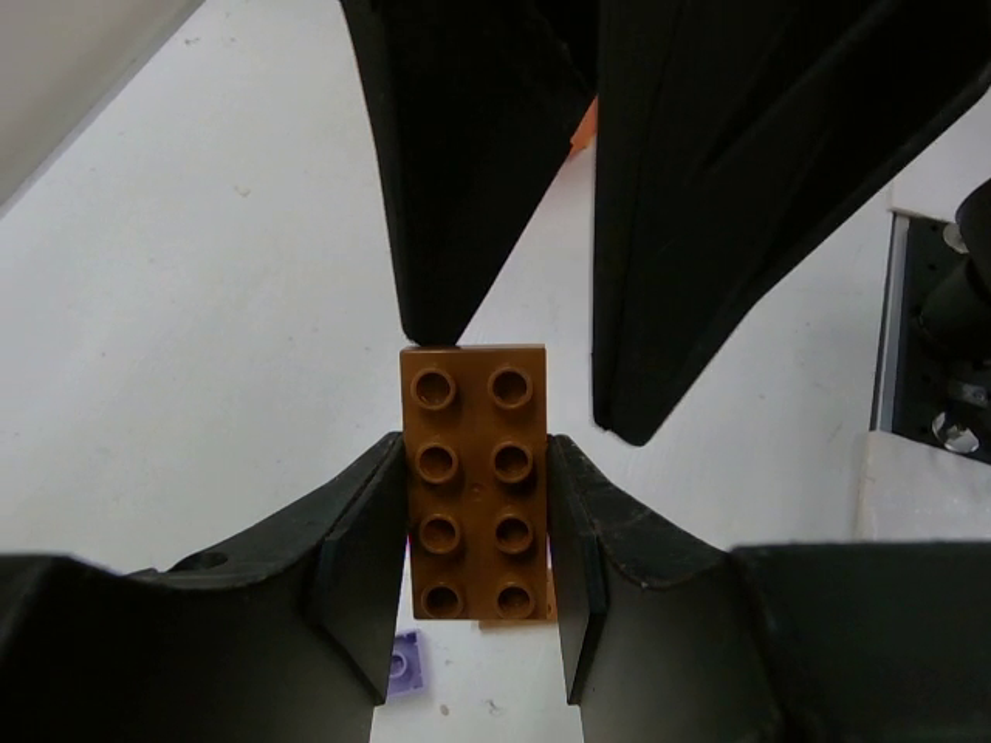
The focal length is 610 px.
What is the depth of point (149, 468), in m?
0.40
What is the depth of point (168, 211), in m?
0.50
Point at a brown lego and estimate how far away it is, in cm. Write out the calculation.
Pixel: (473, 401)
Edges: (473, 347), (475, 618)
Span in the image = sqrt((475 - 473)^2 + (618 - 347)^2) = 271 px
Actual span ≈ 6.2 cm
Distance = focal length * actual span / span in the image = 610 * 6.2 / 271 = 14.0 cm
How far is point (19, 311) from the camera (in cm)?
46.0
